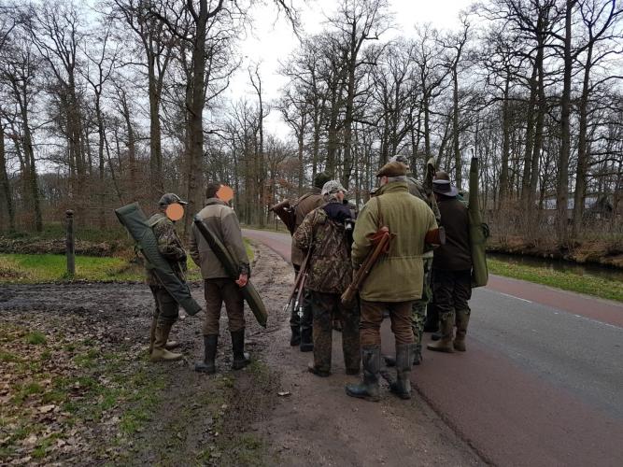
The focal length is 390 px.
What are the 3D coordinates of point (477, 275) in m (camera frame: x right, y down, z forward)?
(2.05, 0.51, 4.80)

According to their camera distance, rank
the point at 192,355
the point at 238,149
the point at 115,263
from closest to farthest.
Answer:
the point at 192,355, the point at 115,263, the point at 238,149

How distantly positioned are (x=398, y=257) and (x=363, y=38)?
22.4 m

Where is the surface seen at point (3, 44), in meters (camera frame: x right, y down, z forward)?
(-15.66, -9.61, 19.80)

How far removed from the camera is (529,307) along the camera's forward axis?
25.1 ft

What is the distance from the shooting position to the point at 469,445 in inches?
115

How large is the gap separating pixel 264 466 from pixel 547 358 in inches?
155

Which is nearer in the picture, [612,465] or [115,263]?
[612,465]

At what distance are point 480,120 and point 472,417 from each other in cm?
2043

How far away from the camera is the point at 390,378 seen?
405cm

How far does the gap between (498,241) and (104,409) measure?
22.7 meters

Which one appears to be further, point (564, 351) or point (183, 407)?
point (564, 351)

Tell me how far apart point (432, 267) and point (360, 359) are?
1.55 metres

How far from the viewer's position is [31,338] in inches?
197

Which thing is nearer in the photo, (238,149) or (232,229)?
(232,229)

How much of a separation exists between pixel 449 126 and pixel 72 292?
26320 millimetres

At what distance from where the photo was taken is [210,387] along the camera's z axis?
3840 millimetres

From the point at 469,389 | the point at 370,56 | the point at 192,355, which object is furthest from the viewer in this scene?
the point at 370,56

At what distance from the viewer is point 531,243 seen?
66.5 ft

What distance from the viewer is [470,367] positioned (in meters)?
4.47

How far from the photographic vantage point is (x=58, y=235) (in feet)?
57.3

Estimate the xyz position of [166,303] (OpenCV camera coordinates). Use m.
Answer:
(-1.67, 0.80, 4.50)

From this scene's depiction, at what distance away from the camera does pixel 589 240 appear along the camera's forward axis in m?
18.2
